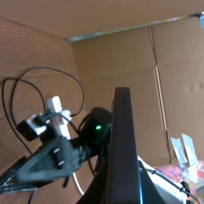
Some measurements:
Q1. how far away is the cardboard wall seen at <170, 73> from the camera in this shot
A1. Roughly 96.4 centimetres

Q2. camera to point <179, 85> distance pls
A2. Roughly 96.7 centimetres

Q3. What's the 3D distance point <67, 127> to the cardboard wall seen at <170, 73>?
A3. Roughly 60.7 centimetres

Q4. Which is the closer of the two, point <45, 8> or point <135, 101>?
A4. Point <45, 8>

Q5. Estimate how far point <179, 85> lies from point <45, 8> in the physical scene.
A5. Roughly 74.3 centimetres

